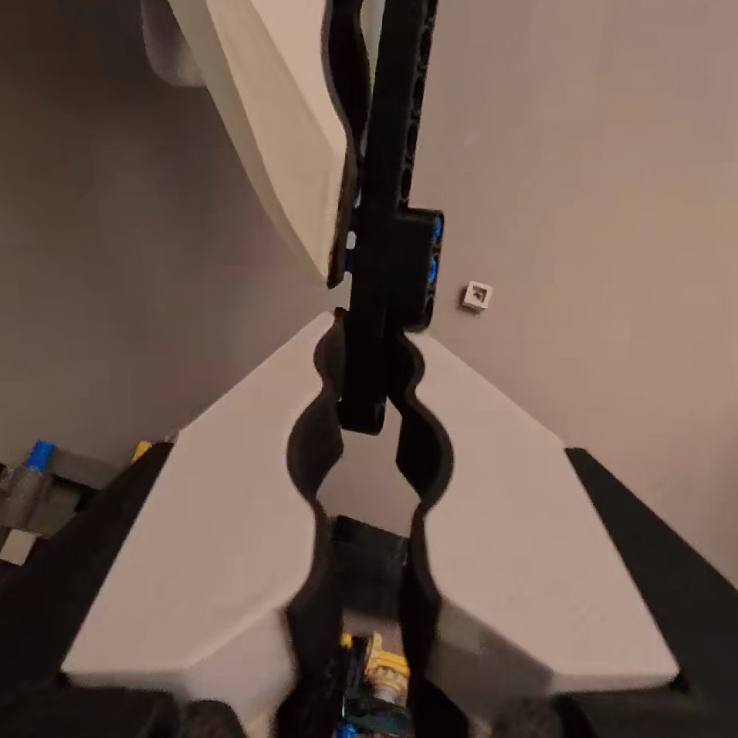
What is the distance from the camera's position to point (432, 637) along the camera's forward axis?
0.071 meters

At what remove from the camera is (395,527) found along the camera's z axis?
194mm

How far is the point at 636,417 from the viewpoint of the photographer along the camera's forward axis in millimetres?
209

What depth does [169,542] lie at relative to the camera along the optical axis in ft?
0.254

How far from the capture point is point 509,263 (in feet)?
0.704

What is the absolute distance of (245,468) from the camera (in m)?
0.089

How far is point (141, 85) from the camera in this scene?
0.212 metres
